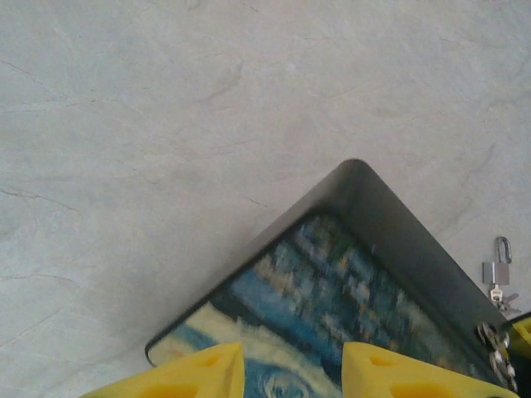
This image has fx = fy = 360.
Input: Would the tin box at column 407, row 250 remain out ahead of the end effector after it moves 6 cm forward? Format: JSON
Output: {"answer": true}
Input: Would the shiny silvery metal padlock at column 500, row 268 remain out ahead of the end effector after it moves 20 cm forward? Format: JSON
Output: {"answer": true}
Input: I need to line up with the shiny silvery metal padlock at column 500, row 268. How far sideways, in cm? Format: JSON Positive means right.
Output: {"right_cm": 26.2}
Input: Could you work out how far sideways the hand must move to line up with the tin box at column 407, row 250, in cm? Format: JSON Use signs: + is right.
Output: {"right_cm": 6.1}
